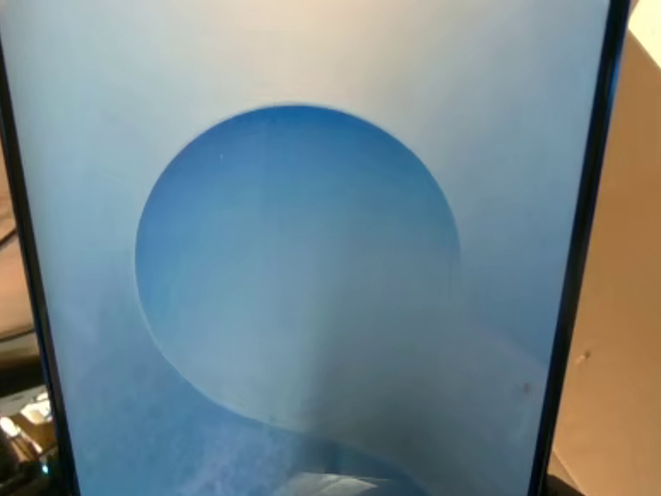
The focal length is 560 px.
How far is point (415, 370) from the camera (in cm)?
7.8
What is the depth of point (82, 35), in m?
0.07
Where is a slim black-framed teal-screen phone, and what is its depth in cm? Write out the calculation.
Position in the image: (306, 165)
Edges: (35, 307), (574, 307)
Size in pixels = 574 - 35 = 539 px
True size ~ 7.3 cm
Distance = focal length * true size / size in pixels = 560 * 7.3 / 539 = 7.6 cm
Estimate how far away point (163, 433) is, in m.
0.08
